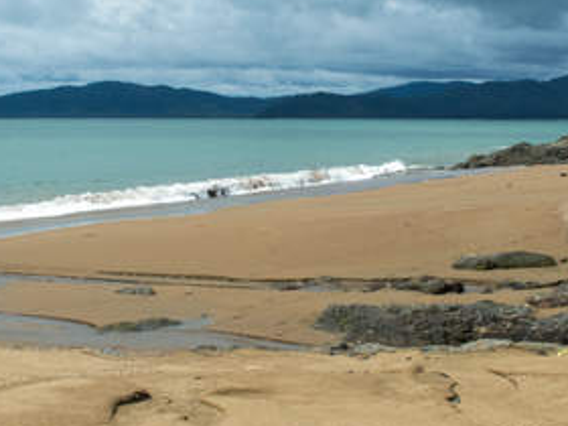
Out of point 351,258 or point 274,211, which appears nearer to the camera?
point 351,258

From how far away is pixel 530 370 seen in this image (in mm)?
7066

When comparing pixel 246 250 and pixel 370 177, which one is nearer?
pixel 246 250

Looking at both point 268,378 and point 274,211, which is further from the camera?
point 274,211

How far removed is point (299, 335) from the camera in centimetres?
984

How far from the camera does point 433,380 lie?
264 inches

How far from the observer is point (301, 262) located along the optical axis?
15.0 metres

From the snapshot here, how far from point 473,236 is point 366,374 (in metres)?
9.83

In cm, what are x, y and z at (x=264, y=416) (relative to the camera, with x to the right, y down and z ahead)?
(-13, 128, 565)

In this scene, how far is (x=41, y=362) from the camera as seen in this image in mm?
7992

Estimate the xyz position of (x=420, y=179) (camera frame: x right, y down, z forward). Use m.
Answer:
(5.67, -1.47, 36.81)

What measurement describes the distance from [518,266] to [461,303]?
10.3 ft

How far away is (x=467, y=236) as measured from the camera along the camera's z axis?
16.4 m

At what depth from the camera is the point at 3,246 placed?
1789 centimetres

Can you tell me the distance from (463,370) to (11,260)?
11068mm

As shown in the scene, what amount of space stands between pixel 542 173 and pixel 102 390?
1104 inches

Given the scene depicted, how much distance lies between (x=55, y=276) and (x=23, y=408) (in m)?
9.15

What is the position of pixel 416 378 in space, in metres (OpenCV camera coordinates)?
(0.99, 1.23, 6.78)

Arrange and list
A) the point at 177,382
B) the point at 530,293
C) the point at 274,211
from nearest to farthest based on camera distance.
the point at 177,382 → the point at 530,293 → the point at 274,211

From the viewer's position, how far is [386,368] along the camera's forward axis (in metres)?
7.24

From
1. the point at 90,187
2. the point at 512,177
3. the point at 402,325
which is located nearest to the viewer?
the point at 402,325

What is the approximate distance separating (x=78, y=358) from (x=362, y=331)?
3.09 metres

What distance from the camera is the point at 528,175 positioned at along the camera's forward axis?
3137cm
